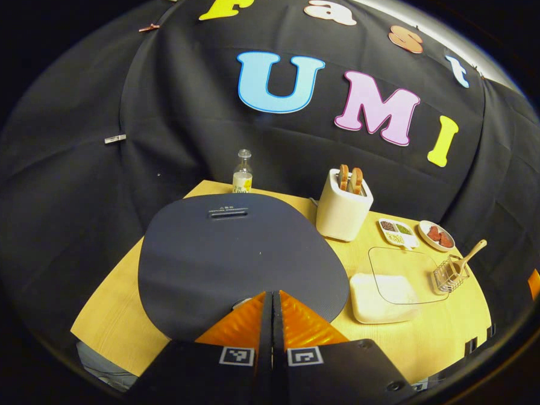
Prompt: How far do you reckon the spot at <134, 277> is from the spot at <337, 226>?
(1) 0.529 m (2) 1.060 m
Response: 1

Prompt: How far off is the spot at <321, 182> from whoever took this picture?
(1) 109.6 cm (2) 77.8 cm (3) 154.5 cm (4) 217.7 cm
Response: 2

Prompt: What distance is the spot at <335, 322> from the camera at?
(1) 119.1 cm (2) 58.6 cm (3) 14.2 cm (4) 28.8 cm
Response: 4

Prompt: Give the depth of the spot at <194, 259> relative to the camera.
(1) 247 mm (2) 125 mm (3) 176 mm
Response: 3

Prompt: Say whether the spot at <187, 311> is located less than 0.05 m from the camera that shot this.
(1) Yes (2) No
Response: 2

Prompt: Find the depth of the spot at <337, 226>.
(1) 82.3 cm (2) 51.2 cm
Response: 2

